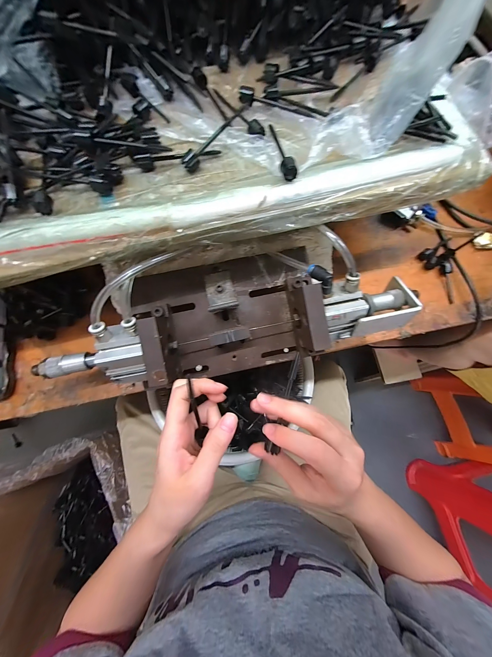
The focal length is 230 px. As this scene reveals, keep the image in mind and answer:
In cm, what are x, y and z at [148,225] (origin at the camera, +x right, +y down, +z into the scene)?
(-8.8, -9.3, 20.6)

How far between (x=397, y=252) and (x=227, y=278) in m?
0.288

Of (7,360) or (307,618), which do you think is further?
(7,360)

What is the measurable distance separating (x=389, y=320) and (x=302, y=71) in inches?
12.01

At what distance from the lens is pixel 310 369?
501 millimetres

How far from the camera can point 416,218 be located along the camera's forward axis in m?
0.373

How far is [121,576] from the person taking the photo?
203mm

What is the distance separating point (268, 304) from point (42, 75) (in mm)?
348

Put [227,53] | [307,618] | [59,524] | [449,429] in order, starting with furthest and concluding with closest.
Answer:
[449,429] > [59,524] > [227,53] > [307,618]

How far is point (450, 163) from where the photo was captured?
23.1 cm

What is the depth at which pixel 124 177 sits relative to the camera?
0.237 m

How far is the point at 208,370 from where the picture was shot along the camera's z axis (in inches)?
12.02

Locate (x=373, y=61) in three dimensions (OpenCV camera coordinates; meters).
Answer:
(0.150, -0.314, 0.268)

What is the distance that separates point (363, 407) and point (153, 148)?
1120mm

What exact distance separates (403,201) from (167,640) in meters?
0.452

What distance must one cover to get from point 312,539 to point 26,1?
2.113 ft

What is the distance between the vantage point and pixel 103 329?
0.234m

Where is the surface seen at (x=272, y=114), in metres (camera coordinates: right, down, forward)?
(0.028, -0.227, 0.241)

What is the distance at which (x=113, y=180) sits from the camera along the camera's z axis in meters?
0.228

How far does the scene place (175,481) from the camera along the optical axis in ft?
0.591

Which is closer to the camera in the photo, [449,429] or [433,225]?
[433,225]

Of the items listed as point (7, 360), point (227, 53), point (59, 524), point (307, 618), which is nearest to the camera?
point (307, 618)

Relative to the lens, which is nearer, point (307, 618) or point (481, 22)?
point (307, 618)
